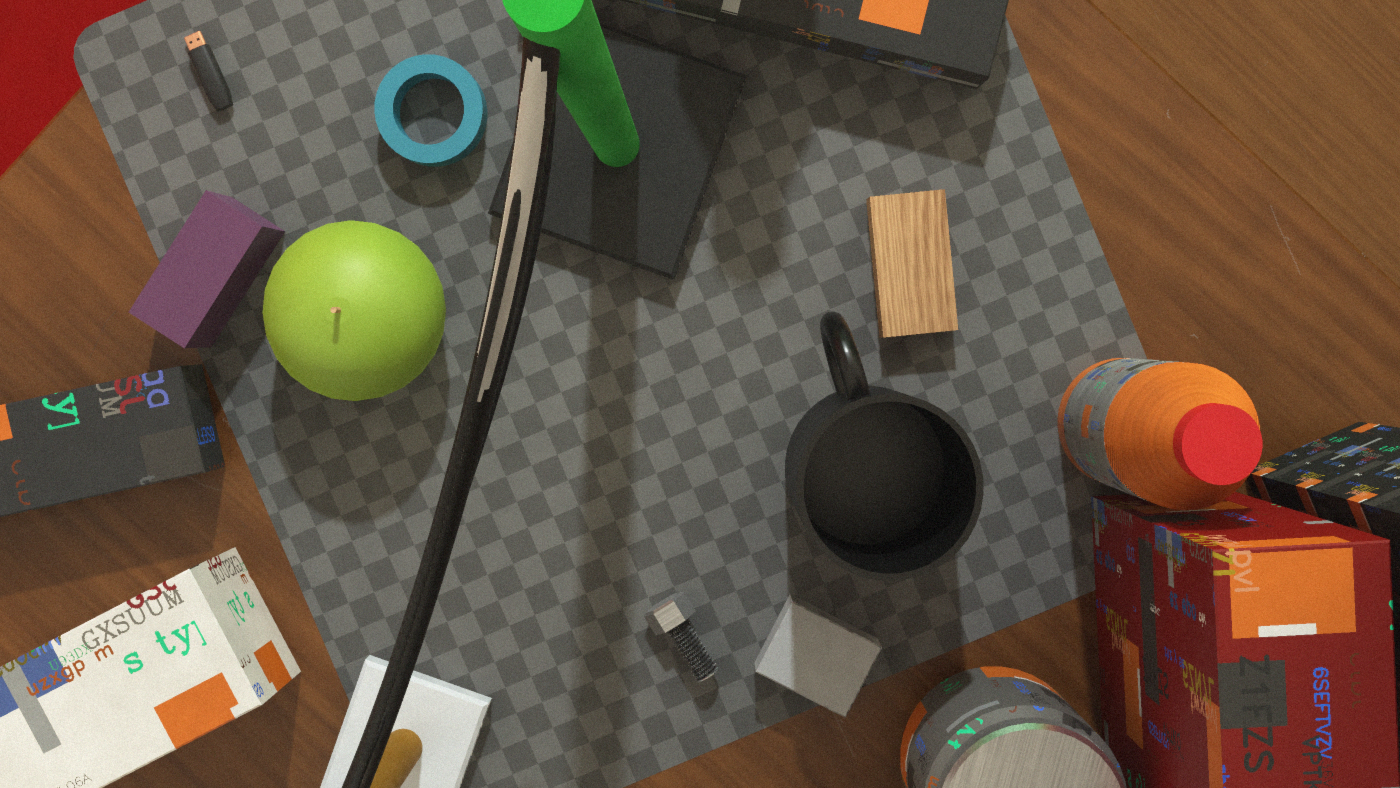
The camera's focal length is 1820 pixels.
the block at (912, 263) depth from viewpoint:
818 mm
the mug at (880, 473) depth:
836 mm
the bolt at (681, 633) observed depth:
829 mm
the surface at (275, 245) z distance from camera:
835 mm
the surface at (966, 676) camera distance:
825 mm
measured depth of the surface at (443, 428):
839 mm
